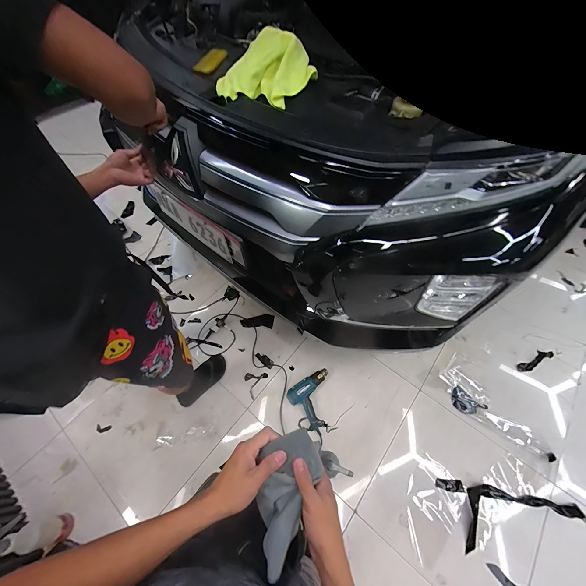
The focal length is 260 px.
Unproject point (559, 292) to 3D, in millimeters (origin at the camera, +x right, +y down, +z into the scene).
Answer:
(1647, -1, 1623)

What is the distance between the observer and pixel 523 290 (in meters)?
1.735

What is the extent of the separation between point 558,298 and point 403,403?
124.3 centimetres

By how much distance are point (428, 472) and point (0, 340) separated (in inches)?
58.85

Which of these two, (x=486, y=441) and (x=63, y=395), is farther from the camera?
(x=486, y=441)

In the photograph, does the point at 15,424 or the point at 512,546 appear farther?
the point at 15,424

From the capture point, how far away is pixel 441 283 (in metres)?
0.657

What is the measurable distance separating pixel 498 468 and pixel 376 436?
1.714ft

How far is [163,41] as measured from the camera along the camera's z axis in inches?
33.75

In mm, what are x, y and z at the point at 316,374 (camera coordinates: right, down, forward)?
(122, 414, 1342)

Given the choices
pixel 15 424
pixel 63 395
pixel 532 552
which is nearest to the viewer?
pixel 63 395

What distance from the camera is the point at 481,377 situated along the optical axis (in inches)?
56.40

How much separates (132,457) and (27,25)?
1.513 meters

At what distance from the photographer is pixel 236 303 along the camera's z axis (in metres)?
1.614

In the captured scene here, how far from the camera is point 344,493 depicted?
44.50 inches

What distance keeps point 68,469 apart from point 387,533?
144.7cm

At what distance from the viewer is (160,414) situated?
1.331 m

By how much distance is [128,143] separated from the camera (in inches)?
35.12

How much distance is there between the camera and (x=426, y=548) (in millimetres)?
1040

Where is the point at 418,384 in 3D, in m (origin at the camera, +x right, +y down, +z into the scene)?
(0.647, 0.473, 1.356)

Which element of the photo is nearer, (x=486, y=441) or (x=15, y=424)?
(x=486, y=441)

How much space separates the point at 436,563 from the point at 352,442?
19.24 inches

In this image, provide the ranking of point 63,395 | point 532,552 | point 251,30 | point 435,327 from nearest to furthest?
point 63,395
point 435,327
point 251,30
point 532,552
